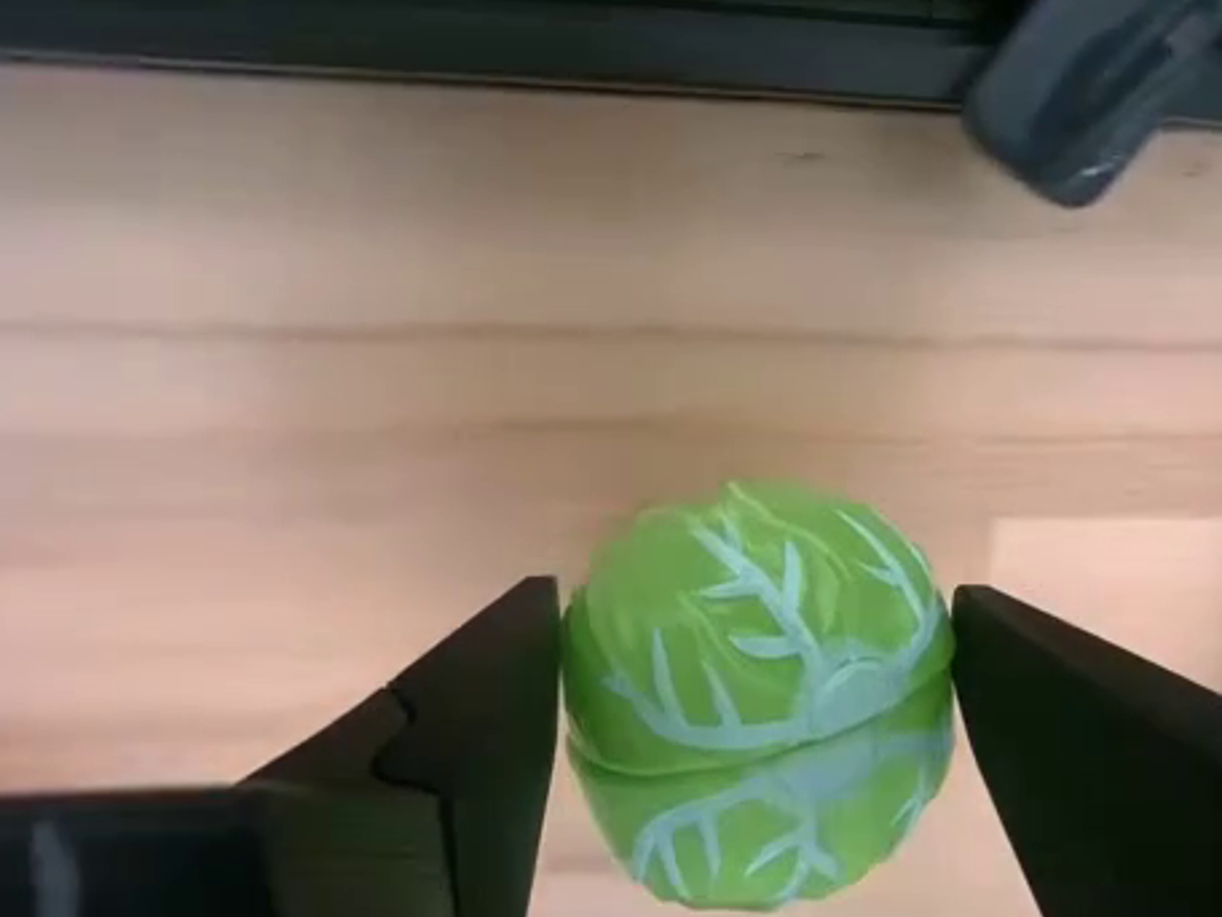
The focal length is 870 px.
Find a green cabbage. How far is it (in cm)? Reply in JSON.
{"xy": [754, 687], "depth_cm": 8.9}
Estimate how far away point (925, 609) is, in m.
0.099
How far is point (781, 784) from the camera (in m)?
0.091
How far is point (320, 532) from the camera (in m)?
0.143
